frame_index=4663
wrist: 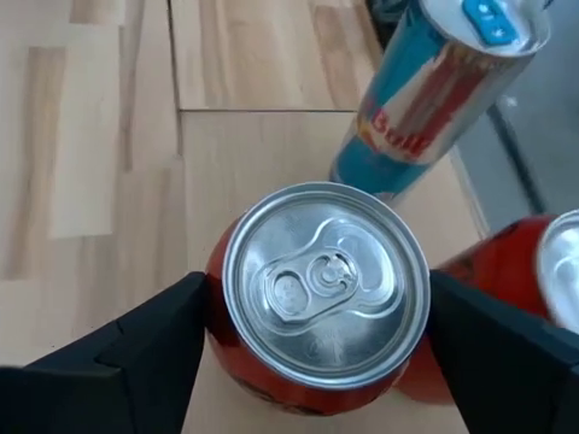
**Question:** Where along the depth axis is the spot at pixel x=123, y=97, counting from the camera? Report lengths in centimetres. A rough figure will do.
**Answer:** 31 cm

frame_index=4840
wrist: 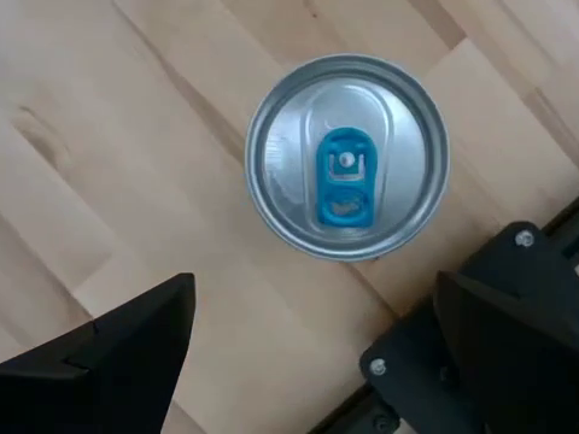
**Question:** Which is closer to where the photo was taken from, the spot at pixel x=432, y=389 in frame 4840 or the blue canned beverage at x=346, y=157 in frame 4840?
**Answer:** the blue canned beverage at x=346, y=157 in frame 4840

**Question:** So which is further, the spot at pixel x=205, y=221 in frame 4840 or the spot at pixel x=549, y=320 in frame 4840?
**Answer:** the spot at pixel x=205, y=221 in frame 4840

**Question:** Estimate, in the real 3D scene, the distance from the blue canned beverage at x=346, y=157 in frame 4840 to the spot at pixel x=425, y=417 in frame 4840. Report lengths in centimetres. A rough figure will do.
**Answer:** 19 cm

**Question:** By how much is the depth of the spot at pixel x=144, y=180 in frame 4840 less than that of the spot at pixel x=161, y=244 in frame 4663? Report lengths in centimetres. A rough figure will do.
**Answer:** 4 cm

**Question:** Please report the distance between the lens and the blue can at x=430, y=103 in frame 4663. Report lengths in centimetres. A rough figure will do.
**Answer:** 16 cm

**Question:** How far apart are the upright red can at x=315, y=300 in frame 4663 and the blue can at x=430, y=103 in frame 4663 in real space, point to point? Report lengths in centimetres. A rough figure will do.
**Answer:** 11 cm

